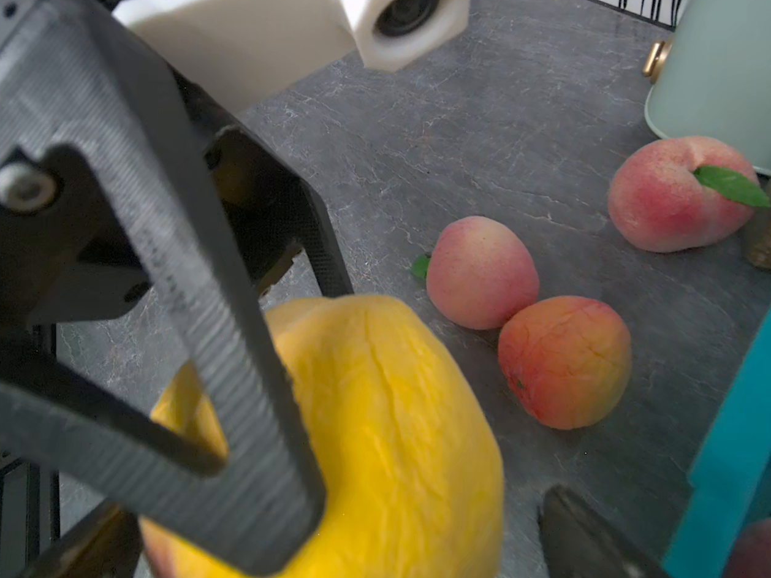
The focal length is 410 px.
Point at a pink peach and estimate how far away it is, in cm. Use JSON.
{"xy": [483, 276], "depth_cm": 26.1}
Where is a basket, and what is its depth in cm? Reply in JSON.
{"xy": [748, 467], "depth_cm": 14.8}
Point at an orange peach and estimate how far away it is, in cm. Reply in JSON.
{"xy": [564, 345], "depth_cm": 22.4}
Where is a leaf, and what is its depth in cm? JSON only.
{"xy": [728, 181], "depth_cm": 25.6}
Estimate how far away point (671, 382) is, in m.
0.259
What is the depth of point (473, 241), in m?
0.270
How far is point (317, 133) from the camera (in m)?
0.489
